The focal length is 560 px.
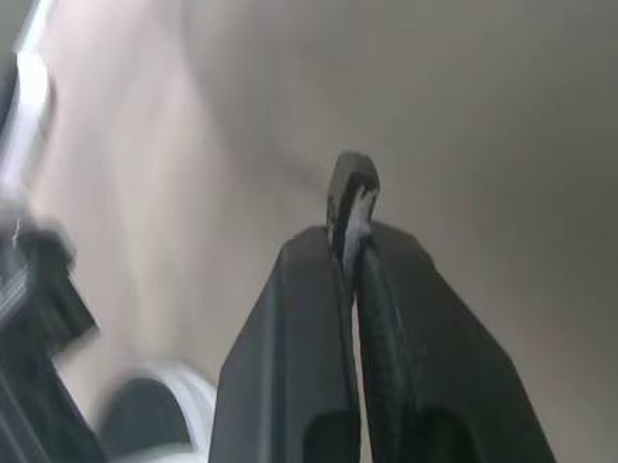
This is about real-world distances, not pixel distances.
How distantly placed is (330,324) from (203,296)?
0.442ft

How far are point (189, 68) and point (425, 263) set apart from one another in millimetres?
205

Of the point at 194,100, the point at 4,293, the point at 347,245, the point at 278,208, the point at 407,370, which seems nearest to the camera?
the point at 407,370

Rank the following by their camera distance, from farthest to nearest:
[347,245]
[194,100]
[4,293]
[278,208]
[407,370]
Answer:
[194,100]
[278,208]
[4,293]
[347,245]
[407,370]

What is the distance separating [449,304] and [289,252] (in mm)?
24

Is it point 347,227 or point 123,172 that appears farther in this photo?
point 123,172

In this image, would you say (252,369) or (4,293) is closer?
(252,369)

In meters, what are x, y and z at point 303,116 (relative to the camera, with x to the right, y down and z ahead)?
(-0.002, -0.037, 0.174)

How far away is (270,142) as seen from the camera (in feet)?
0.607

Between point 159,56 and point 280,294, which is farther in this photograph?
point 159,56

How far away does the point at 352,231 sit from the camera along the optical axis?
0.285 ft

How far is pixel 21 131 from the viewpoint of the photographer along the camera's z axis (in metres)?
0.405

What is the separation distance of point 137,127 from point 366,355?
0.799ft

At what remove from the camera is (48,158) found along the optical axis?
0.420 metres

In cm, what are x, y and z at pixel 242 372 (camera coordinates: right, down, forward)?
(-0.8, 1.7, 6.6)

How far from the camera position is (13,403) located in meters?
0.126

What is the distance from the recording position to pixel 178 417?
16.7 cm

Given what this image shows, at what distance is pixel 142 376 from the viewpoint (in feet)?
0.595

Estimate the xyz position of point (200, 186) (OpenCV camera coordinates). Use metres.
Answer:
(-0.043, -0.018, 0.217)

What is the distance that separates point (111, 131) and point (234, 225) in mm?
168

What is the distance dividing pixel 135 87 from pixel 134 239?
0.320 ft

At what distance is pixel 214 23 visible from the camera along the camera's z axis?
0.242 metres

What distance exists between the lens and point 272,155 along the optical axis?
0.183 metres
